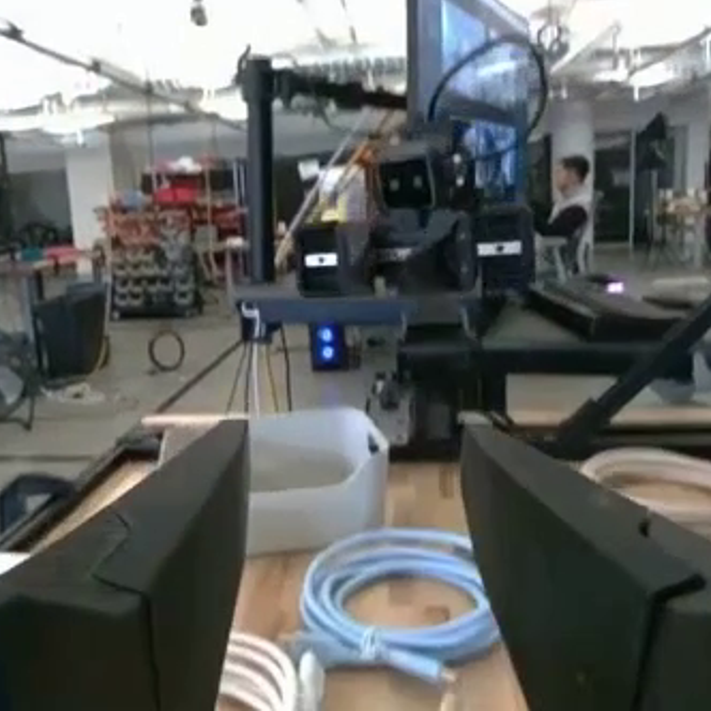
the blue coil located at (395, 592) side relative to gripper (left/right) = right
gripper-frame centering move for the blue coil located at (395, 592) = right 6.3 centimetres, then down 29.6 centimetres
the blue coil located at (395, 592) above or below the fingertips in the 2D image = below
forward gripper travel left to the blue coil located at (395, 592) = 31.7 centimetres
